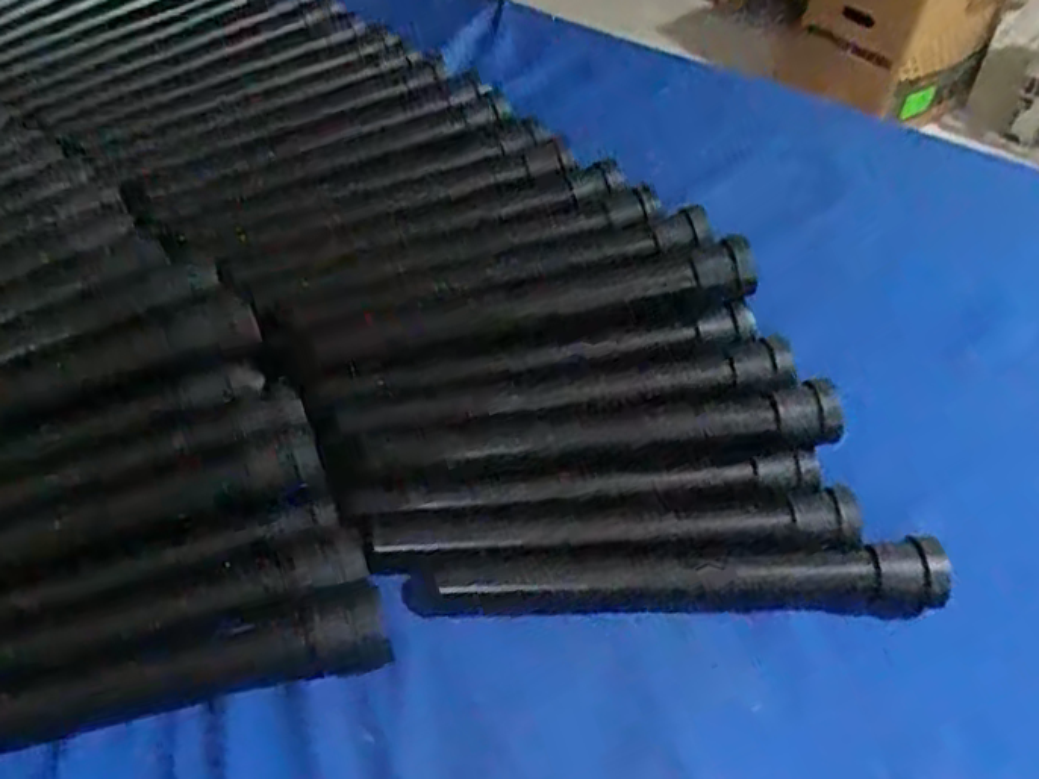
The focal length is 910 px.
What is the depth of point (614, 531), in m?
0.45
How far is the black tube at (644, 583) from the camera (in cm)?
44.1
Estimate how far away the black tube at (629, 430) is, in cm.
47.3
